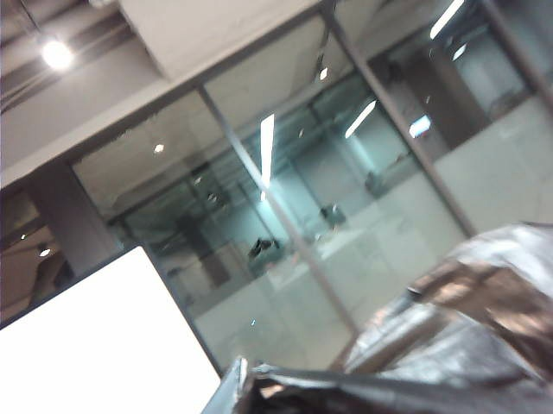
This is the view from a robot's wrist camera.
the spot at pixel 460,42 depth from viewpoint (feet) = 10.5
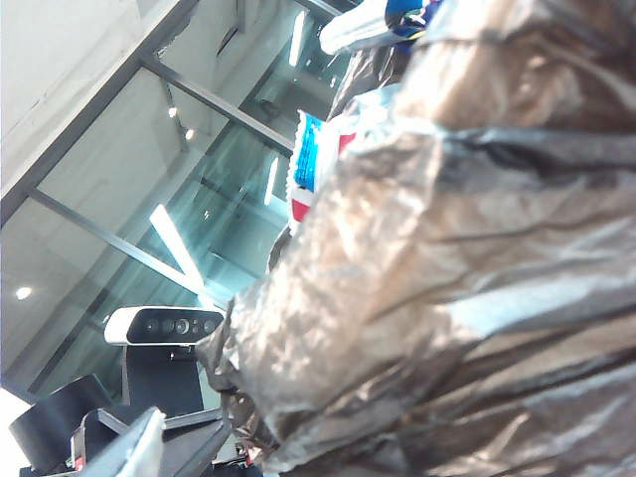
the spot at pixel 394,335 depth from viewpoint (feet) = 0.2
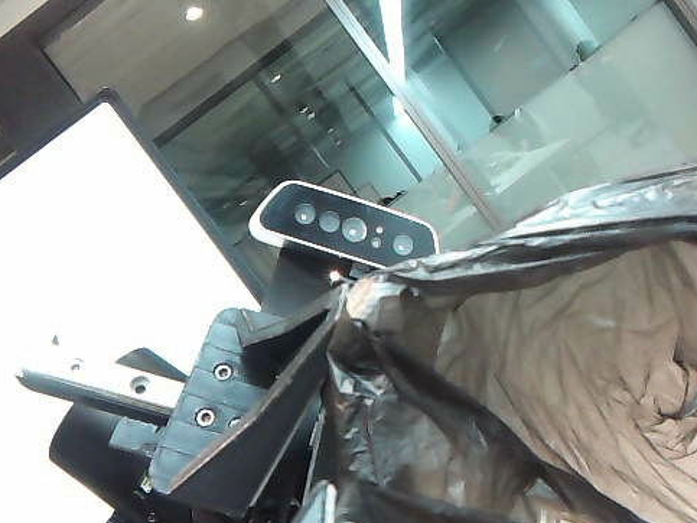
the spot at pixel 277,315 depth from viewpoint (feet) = 0.8
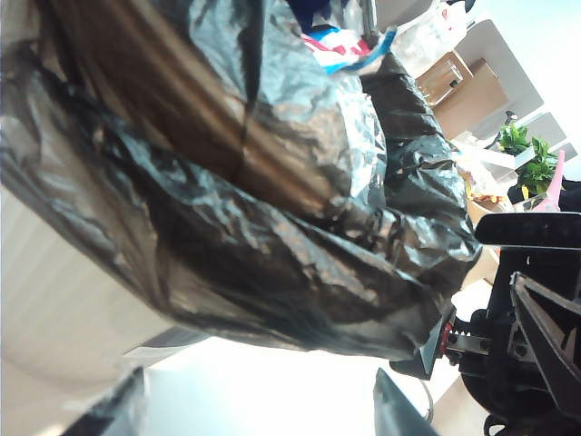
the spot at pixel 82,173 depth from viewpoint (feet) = 0.3
